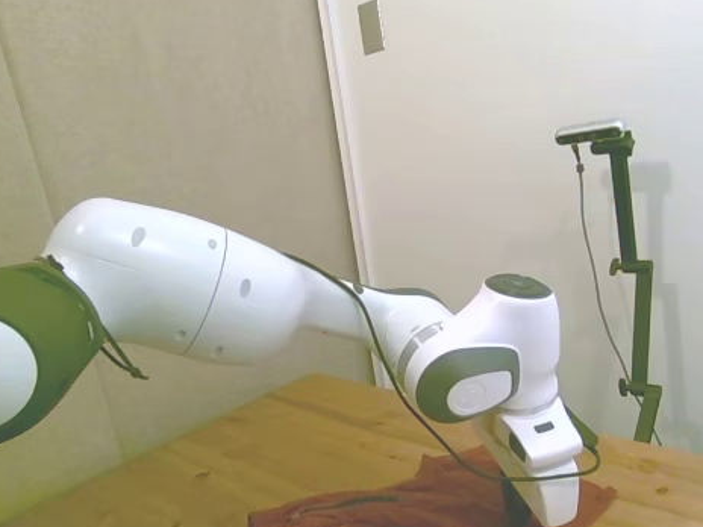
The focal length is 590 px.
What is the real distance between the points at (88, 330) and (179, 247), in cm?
8.3
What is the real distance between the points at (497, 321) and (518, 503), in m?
0.265
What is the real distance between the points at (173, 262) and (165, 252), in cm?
0.9
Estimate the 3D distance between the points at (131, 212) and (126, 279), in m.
0.050
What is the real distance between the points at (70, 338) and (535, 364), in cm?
41.4
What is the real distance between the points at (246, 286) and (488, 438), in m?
0.418
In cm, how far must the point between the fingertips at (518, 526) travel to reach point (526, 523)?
2.0
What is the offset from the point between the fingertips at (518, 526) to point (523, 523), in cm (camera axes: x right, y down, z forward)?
0.2, -1.1, -1.9
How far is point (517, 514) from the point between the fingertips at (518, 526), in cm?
4.6
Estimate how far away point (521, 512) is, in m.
0.725
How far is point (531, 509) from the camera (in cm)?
72.8
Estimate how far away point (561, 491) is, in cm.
61.0
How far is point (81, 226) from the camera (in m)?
0.400
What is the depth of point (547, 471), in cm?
60.9
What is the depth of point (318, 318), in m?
0.600
